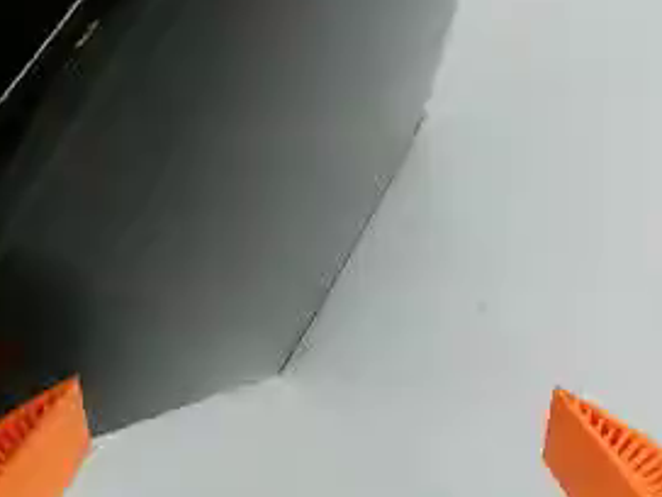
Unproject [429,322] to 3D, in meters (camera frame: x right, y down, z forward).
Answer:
(0.149, 0.115, 0.883)

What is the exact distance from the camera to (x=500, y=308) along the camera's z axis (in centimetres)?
88.1

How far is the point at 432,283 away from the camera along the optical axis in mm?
895

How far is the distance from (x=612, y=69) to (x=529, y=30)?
144 millimetres

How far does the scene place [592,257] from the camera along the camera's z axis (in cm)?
88.9

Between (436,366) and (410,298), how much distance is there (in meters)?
0.11

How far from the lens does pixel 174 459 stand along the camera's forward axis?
856 mm

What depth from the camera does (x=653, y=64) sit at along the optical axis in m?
0.95

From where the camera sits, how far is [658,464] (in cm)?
14.3

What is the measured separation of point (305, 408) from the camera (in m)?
0.86

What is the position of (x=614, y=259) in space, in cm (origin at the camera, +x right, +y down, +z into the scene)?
(42.7, 1.9, 88.6)

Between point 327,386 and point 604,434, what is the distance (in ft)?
2.43

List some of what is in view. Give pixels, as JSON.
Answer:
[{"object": "fridge door", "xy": [222, 132]}]

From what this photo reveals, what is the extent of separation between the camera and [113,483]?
85.2cm

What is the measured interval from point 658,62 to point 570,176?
0.24 metres
